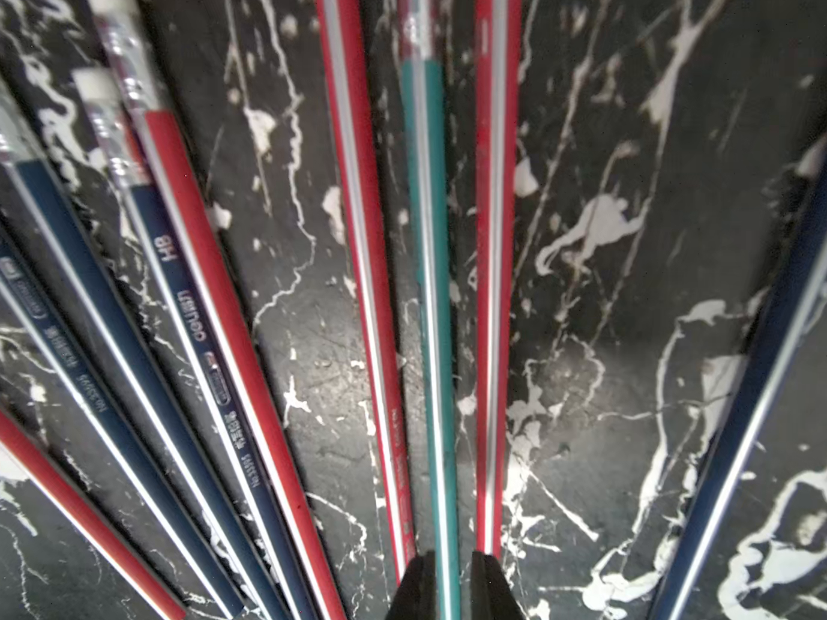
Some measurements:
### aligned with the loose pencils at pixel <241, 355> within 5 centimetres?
Nope

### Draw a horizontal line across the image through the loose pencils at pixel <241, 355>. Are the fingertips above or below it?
Below

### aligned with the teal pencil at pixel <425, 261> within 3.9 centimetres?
Nope

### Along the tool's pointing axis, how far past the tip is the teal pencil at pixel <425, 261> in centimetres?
2.1 centimetres

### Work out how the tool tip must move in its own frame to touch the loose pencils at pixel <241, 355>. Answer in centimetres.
Left 5.4 centimetres, up 4.1 centimetres, forward 2.7 centimetres

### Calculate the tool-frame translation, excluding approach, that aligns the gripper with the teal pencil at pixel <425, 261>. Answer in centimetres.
Left 0.7 centimetres, up 6.5 centimetres

